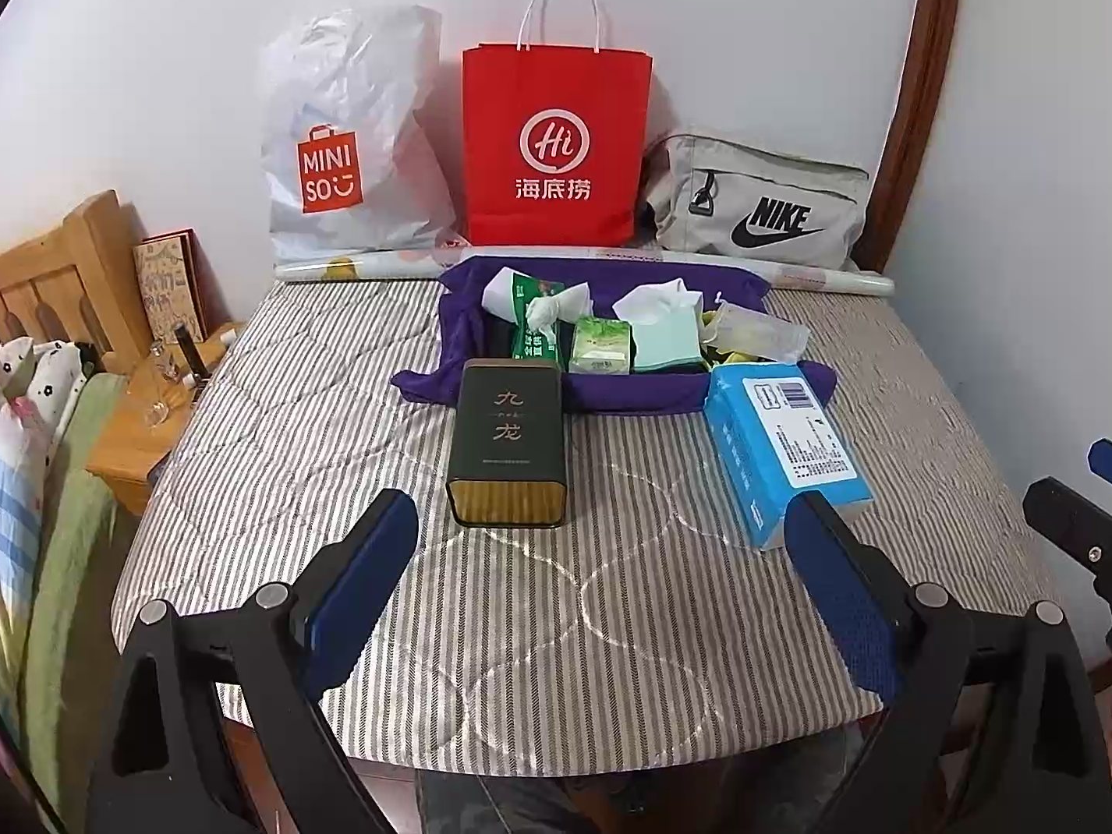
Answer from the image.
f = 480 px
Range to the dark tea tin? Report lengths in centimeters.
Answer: 31.5
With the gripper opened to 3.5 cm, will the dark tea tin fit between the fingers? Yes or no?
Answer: No.
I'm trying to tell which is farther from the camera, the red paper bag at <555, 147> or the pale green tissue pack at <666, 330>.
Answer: red paper bag
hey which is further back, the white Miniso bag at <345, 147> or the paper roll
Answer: paper roll
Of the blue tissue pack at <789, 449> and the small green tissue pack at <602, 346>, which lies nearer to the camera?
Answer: blue tissue pack
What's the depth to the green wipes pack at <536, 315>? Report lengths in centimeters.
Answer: 44.6
